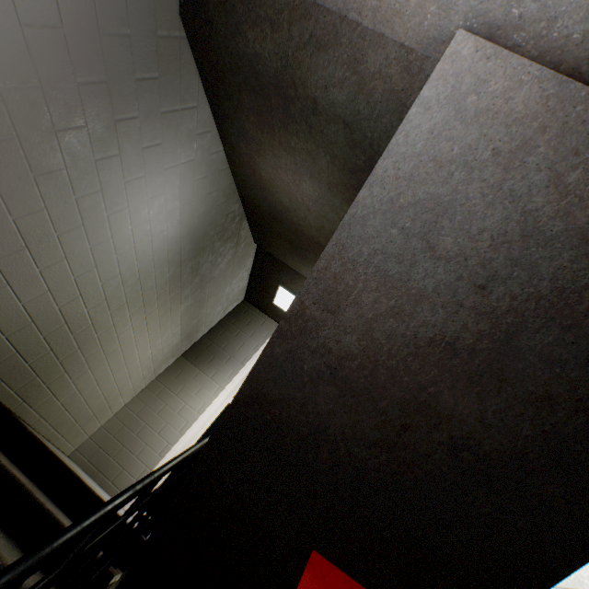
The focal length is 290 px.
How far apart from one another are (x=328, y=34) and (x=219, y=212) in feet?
6.96

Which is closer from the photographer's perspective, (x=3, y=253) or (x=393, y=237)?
(x=393, y=237)

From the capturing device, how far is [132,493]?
104cm

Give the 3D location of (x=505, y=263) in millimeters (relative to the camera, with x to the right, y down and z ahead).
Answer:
(751, -110, 1047)

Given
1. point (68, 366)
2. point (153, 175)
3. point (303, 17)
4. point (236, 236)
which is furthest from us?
point (236, 236)

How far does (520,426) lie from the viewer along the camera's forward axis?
44.0 inches

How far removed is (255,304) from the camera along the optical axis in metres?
5.63

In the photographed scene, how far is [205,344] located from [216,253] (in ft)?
6.10

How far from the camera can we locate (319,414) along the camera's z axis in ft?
4.48

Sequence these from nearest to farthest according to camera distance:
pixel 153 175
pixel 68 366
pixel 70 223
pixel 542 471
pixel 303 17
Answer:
pixel 542 471
pixel 303 17
pixel 70 223
pixel 153 175
pixel 68 366

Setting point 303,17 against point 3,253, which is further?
point 3,253

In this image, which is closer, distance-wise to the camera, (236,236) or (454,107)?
(454,107)

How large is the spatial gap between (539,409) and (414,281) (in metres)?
0.65

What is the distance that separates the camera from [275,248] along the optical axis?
13.7 feet

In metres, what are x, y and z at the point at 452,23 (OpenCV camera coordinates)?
(0.56, -0.96, 1.05)

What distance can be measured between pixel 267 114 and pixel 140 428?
4000mm

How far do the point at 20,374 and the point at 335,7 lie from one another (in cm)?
301

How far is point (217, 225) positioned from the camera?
132 inches

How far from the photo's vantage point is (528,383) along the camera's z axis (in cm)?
108

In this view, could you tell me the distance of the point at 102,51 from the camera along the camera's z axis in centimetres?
148

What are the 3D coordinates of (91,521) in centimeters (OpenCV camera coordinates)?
(-58, 65, 84)

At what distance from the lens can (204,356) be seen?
4.77 metres

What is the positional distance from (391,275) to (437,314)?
23cm
